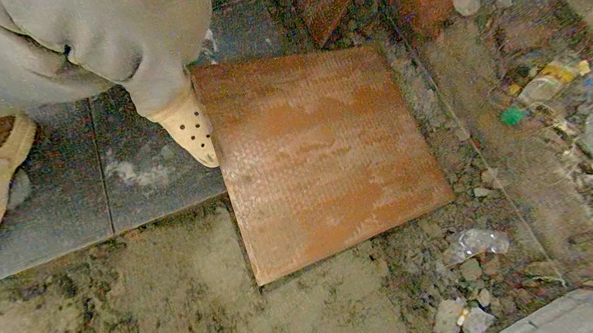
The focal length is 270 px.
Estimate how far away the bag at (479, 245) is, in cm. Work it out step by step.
Endpoints: (452, 250), (509, 239)
Physical span ≈ 10.5 cm
Span in pixels = sqrt((509 - 452)^2 + (250 - 239)^2) = 58 px
Depth = focal length * physical span / span in pixels = 270 * 10.5 / 58 = 48.9 cm
